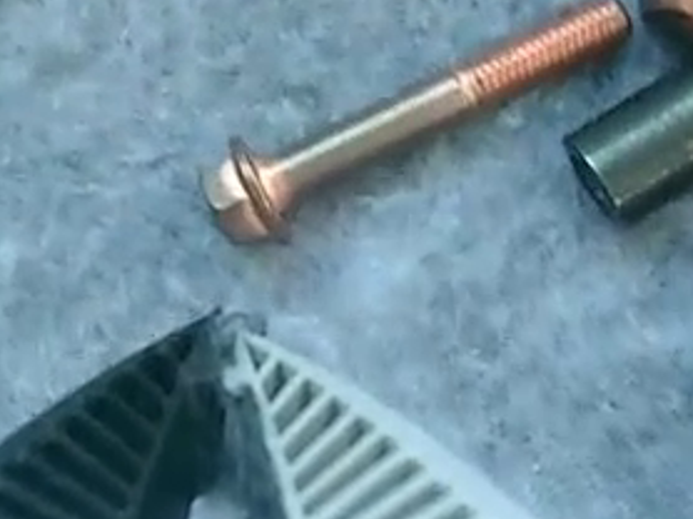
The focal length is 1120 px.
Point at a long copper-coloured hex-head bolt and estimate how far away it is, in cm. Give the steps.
Location: (255, 190)
Endpoints: (212, 211), (622, 6)
Size in the image = sqrt((622 - 212)^2 + (211 - 6)^2) = 458 px
True size ≈ 7.5 cm
Distance from the camera = focal length * true size / size in the image = 1120 * 7.5 / 458 = 18.3 cm
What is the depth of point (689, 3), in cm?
17.5
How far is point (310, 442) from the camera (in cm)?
11.1
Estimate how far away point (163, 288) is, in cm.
19.8
